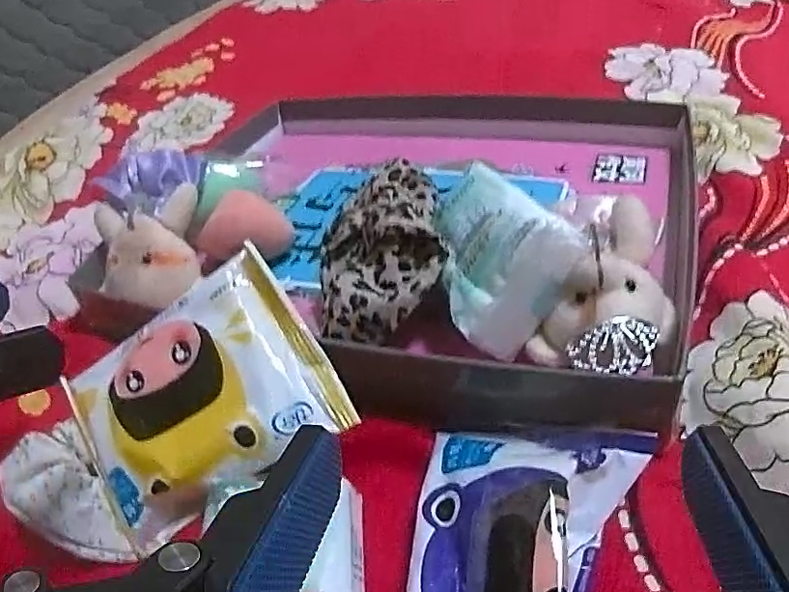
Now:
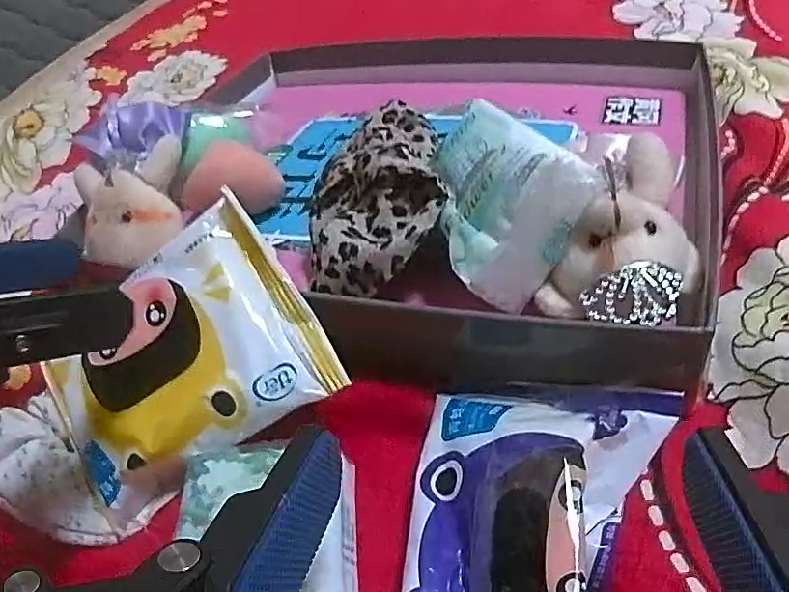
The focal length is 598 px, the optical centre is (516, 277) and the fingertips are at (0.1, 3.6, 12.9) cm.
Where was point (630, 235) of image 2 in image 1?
[611, 292]
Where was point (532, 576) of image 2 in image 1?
[521, 590]
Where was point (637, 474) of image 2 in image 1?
[615, 505]
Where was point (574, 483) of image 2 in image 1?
[558, 511]
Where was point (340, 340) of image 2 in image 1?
[351, 382]
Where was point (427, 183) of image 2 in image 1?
[430, 243]
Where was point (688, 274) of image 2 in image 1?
[664, 327]
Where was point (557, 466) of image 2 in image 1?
[543, 496]
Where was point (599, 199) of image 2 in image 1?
[584, 260]
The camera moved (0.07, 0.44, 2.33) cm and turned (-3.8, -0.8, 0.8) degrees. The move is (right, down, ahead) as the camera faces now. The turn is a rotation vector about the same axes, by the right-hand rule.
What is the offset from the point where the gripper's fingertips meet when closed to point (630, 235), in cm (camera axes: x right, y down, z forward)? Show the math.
Match in image 1: (611, 292)
Lens distortion: too large to triangulate
Estimated depth ≈ 18.7 cm
Right of the camera = (x − centre x) × depth / focal length = (630 − 516) × 18.7 / 598 = 3.6 cm
Down from the camera = (y − centre y) × depth / focal length = (235 − 277) × 18.7 / 598 = -1.3 cm
From the fingertips = (right, down, depth) − fingertips = (3.6, -1.3, 18.7) − (0.1, 3.6, 12.9) = (3.5, -4.9, 5.8) cm
If I closed now, would that point be between the fingertips? no
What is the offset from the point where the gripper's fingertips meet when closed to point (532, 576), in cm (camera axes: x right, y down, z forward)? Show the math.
Match in image 1: (521, 590)
Lens distortion: too large to triangulate
Estimated depth ≈ 13.2 cm
Right of the camera ≈ 0.4 cm
Down from the camera ≈ 7.2 cm
From the fingertips = (right, down, depth) − fingertips = (0.4, 7.2, 13.2) − (0.1, 3.6, 12.9) = (0.3, 3.6, 0.3) cm
If I closed now, would that point be between the fingertips? no
